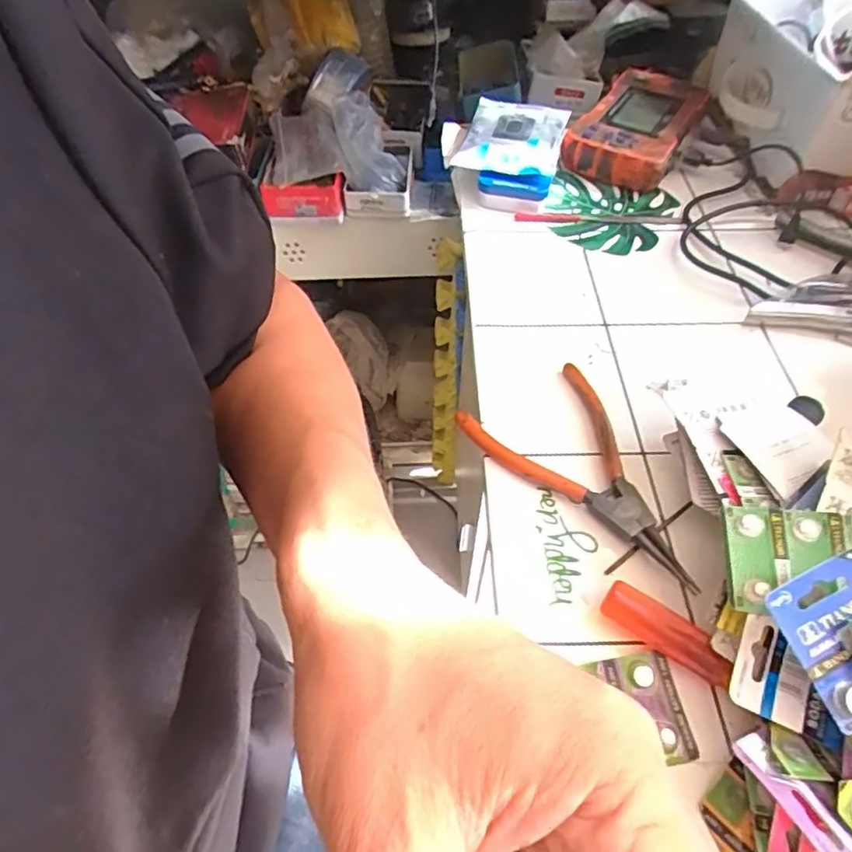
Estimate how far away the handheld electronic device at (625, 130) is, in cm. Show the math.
Edges: (666, 74), (597, 181)
Actual size: about 12.6 cm
Size in the image = sqrt((666 - 597)^2 + (181 - 74)^2) = 127 px
Focal length: about 590 px
Distance from the camera = focal length * actual size / size in the image = 590 * 12.6 / 127 = 58.5 cm
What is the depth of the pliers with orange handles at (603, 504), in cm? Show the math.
Edges: (456, 424), (694, 582)
Actual size: about 17.8 cm
Size in the image = sqrt((694 - 456)^2 + (582 - 424)^2) = 286 px
Distance from the camera = focal length * actual size / size in the image = 590 * 17.8 / 286 = 36.7 cm
